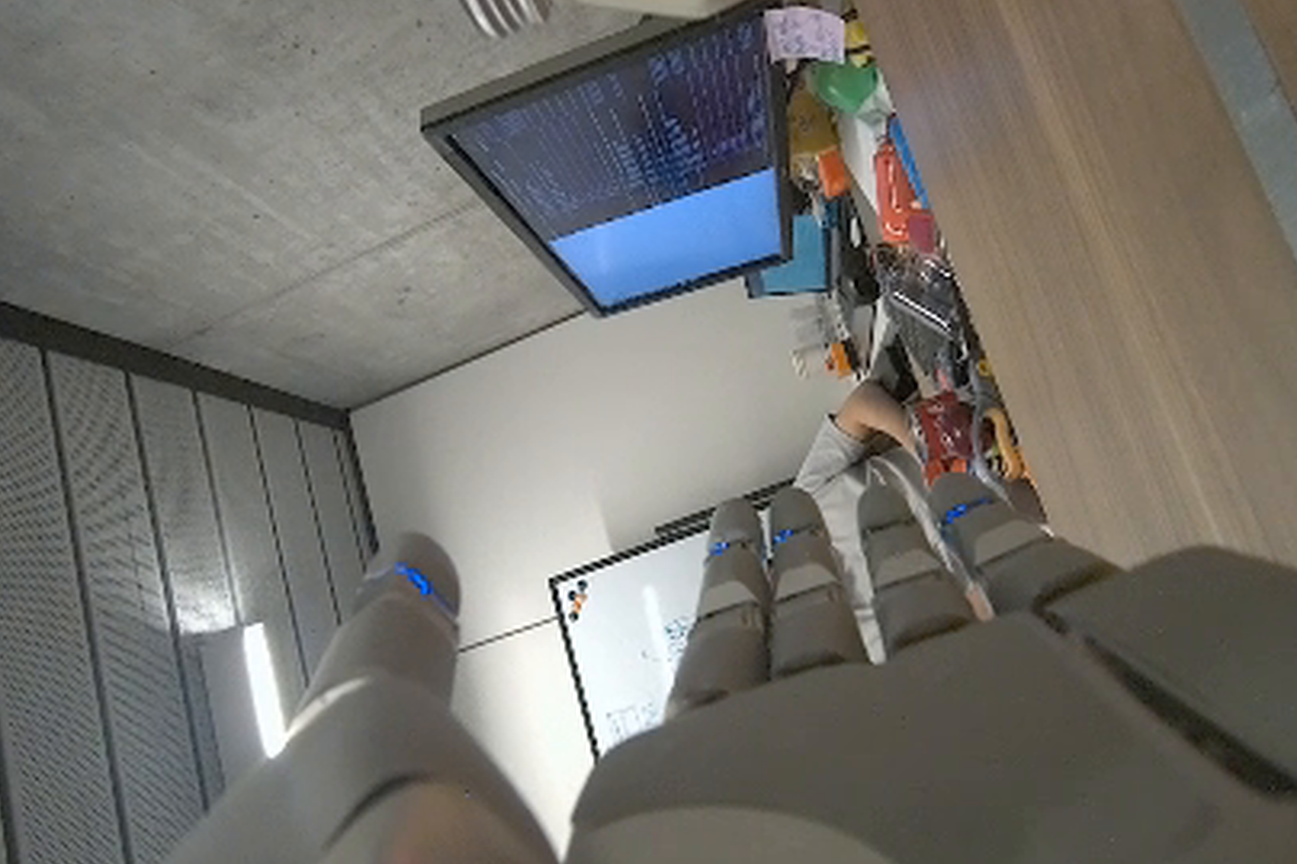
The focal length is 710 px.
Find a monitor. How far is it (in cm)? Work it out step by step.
Location: (614, 149)
Opposite edges: (496, 209), (782, 122)
Size in the image = √((782 - 496)² + (209 - 122)²) = 299 px
Real size ≈ 36.7 cm
Depth = focal length · real size / size in the image = 710 · 36.7 / 299 = 87.1 cm
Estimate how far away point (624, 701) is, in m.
2.04
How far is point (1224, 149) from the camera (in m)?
0.20
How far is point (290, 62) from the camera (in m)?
1.19
